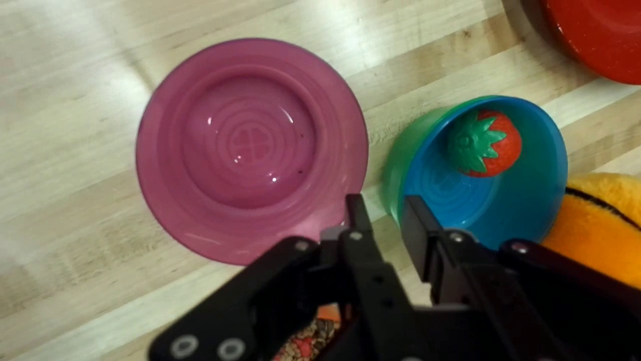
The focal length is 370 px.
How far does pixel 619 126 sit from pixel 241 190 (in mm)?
327

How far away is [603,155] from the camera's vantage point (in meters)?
0.32

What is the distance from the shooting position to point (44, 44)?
0.621 feet

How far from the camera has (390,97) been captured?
0.25 m

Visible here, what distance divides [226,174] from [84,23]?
108mm

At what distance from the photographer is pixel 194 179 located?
0.613 feet

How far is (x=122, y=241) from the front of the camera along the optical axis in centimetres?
22.7

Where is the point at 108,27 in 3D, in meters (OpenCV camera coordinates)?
(-0.113, -0.081, 0.195)

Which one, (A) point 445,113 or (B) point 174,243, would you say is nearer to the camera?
(A) point 445,113

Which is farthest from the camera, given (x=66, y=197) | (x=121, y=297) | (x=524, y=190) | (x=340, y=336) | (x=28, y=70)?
(x=524, y=190)

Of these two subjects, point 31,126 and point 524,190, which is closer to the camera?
point 31,126

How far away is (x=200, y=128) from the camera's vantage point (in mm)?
184

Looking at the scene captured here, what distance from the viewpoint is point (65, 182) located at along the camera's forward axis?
0.21 meters

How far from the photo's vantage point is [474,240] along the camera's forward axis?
12.7 cm

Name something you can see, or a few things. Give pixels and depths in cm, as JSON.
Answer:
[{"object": "toy strawberry", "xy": [500, 148], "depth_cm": 21.8}, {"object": "pink bowl", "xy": [250, 140], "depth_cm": 19.1}]

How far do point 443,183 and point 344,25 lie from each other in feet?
0.42

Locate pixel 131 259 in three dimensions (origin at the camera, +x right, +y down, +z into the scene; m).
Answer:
(-0.119, 0.049, 0.231)

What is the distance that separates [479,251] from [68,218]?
8.67 inches
